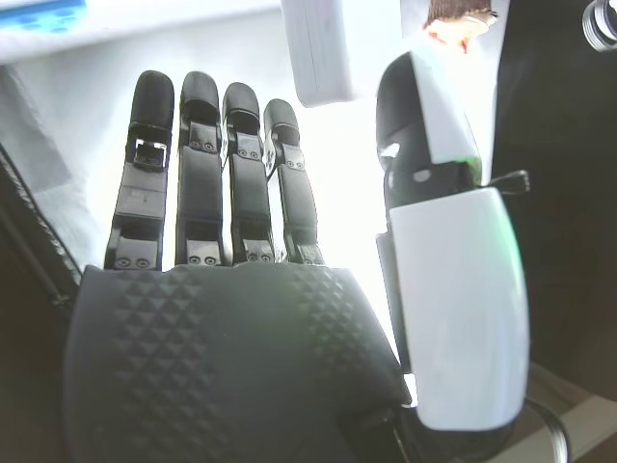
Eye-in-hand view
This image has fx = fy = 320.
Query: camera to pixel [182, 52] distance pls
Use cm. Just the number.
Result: 37.4
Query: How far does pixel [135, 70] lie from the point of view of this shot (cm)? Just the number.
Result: 35.9
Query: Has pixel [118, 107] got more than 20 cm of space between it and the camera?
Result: yes
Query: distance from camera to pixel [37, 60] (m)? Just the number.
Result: 0.312
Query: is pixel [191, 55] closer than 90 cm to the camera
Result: yes
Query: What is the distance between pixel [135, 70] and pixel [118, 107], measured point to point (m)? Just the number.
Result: 0.046
